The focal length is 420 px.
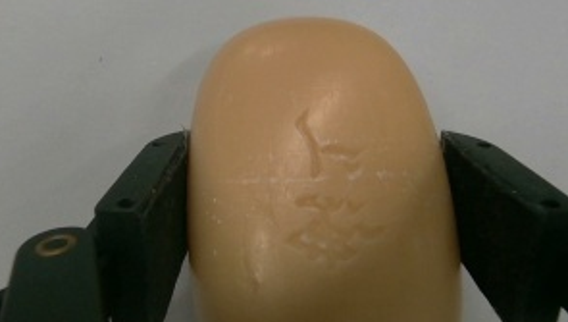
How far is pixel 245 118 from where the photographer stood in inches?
3.30

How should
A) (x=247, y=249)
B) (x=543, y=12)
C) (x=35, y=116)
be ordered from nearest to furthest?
1. (x=247, y=249)
2. (x=35, y=116)
3. (x=543, y=12)

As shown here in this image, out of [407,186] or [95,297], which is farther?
[407,186]

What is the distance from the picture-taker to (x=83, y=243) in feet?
0.209

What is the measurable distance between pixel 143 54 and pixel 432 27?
3.69 inches

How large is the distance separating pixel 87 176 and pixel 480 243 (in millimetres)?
99

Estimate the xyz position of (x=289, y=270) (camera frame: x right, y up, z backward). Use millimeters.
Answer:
(1, -19, -74)

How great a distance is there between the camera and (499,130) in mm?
126

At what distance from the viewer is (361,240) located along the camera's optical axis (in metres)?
0.076

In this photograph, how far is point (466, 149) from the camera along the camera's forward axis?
0.087 metres

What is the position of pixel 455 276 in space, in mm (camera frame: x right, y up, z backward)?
(33, -22, -84)

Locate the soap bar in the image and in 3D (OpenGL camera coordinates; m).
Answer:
(316,214), at (0.006, -0.010, -0.077)

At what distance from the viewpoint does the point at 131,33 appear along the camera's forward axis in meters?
0.129

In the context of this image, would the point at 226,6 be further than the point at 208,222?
Yes

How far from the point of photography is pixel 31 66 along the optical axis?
0.406 ft

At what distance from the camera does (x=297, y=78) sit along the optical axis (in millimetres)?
86

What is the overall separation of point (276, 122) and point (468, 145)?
41mm
